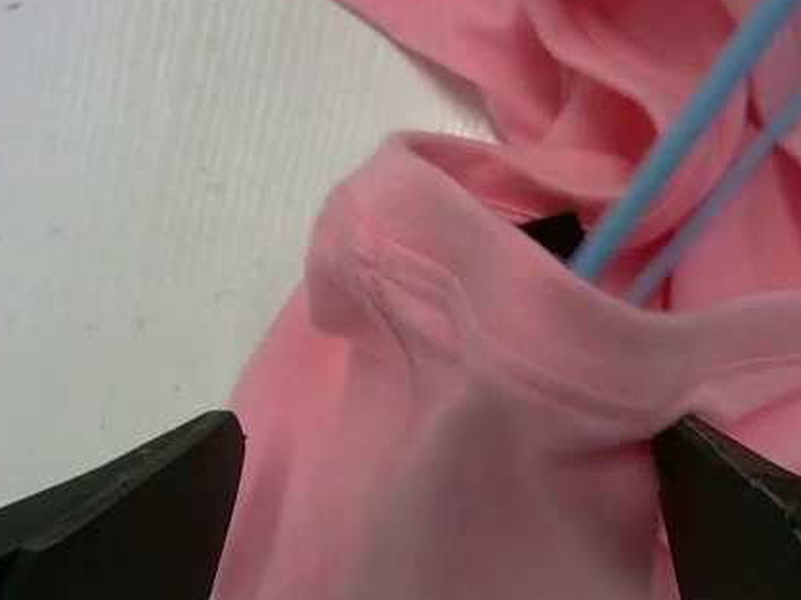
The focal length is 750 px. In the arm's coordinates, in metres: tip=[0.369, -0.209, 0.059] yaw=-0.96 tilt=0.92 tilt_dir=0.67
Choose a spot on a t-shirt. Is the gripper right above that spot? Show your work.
T-shirt: pixel (486, 511)
Where the gripper would land: (442, 430)
Gap right in the picture ≈ 0.010 m
Gap up in the picture ≈ -0.012 m
Picture right, in the arm's axes = (cos(yaw), sin(yaw)) = (cos(-0.96), sin(-0.96)) = (0.574, -0.819)
Picture up, in the arm's axes = (-sin(yaw), cos(yaw)) = (0.819, 0.574)
Move = gap right * picture right + gap up * picture up = 0.010 * (0.574, -0.819) + (-0.012) * (0.819, 0.574) = (-0.004, -0.015) m
Target = tip + move = (0.369, -0.209) + (-0.004, -0.015) = (0.365, -0.224) m
Length of the move = sqrt((-0.004)^2 + (-0.015)^2) = 0.016 m
Lined up (within 0.02 m)? 0.016 < 0.02, so yes
